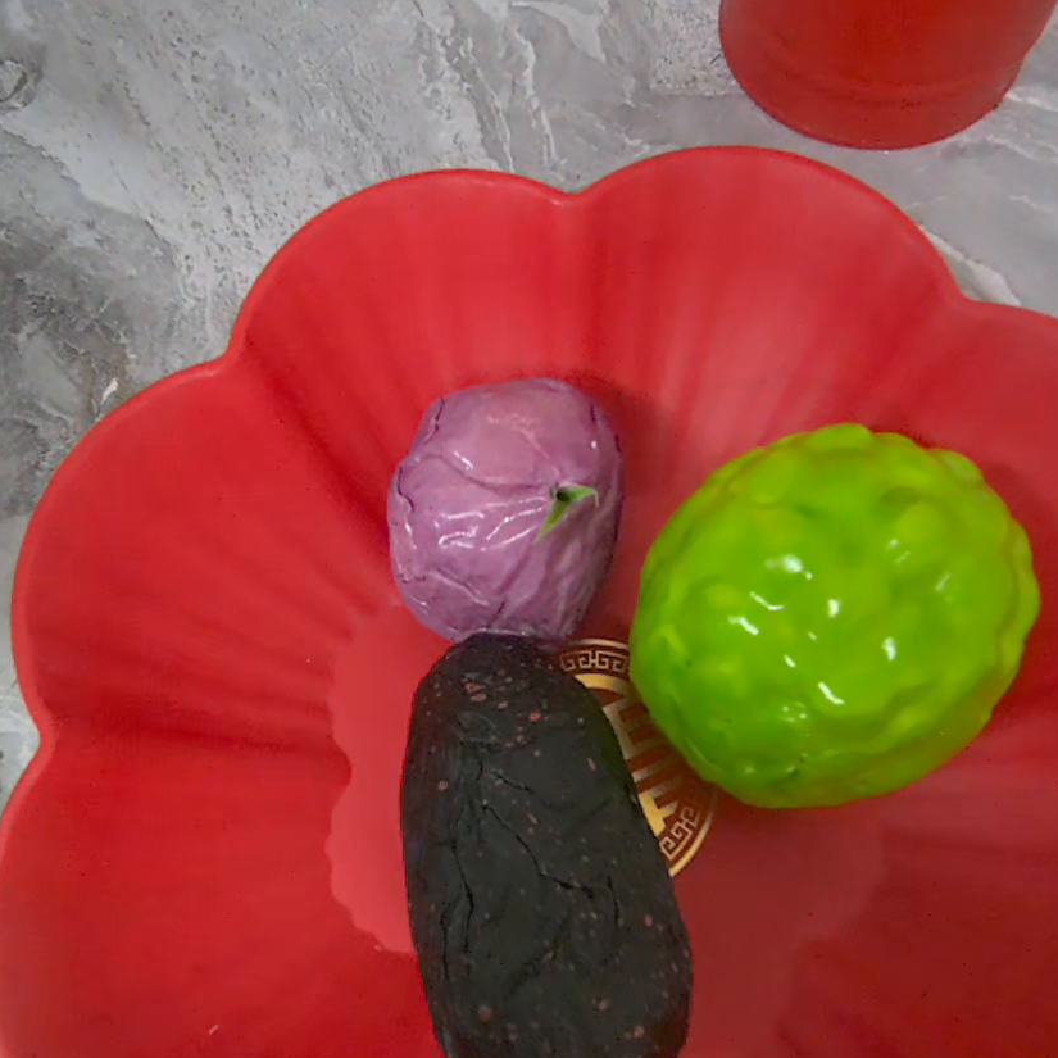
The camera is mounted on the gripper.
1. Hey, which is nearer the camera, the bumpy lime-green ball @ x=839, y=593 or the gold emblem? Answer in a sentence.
Between the bumpy lime-green ball @ x=839, y=593 and the gold emblem, the one closer to the camera is the bumpy lime-green ball.
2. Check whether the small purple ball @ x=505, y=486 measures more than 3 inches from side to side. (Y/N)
N
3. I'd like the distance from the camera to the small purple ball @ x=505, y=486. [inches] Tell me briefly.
The small purple ball @ x=505, y=486 sits 6.9 inches from the camera.
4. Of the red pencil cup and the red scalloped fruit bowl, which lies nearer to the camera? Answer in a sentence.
The nearer to the camera, of the red pencil cup and the red scalloped fruit bowl, is the red scalloped fruit bowl.
